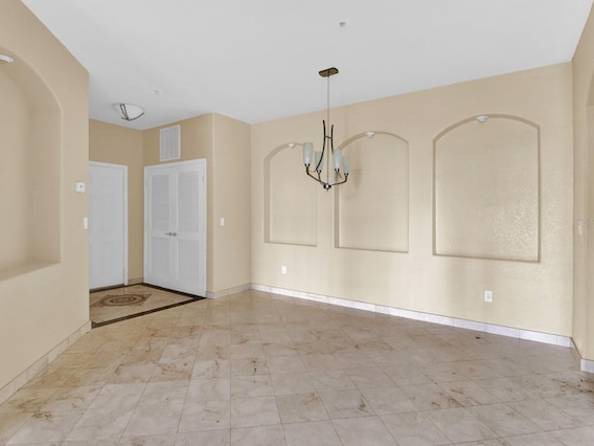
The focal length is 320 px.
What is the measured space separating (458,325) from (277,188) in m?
3.07

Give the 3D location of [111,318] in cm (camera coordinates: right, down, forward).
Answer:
(-220, 113, 370)

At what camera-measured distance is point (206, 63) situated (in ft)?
10.3

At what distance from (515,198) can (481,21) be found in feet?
5.79

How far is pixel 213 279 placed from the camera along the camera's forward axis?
4.65 metres

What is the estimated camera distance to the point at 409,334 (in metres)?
3.42

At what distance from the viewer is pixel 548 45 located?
2.88 m

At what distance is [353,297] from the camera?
4.36m

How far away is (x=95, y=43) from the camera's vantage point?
2.75 m

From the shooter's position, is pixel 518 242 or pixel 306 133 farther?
pixel 306 133

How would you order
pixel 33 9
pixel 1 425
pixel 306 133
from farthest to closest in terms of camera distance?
1. pixel 306 133
2. pixel 33 9
3. pixel 1 425

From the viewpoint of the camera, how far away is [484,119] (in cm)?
352

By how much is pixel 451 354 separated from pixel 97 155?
544cm

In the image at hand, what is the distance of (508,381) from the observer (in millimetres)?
2496

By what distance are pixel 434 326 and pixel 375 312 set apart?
2.35ft

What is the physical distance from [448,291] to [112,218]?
199 inches

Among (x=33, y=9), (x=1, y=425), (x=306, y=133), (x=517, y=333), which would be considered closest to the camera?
(x=1, y=425)

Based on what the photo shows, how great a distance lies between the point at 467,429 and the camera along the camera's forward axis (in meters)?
1.93

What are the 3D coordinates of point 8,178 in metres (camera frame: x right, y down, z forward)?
(-2.29, -0.35, 2.44)

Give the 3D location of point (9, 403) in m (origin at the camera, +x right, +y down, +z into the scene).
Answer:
(-1.90, 1.19, 2.03)

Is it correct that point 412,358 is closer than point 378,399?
No

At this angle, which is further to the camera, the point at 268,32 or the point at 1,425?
the point at 268,32

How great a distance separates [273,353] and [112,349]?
1500mm
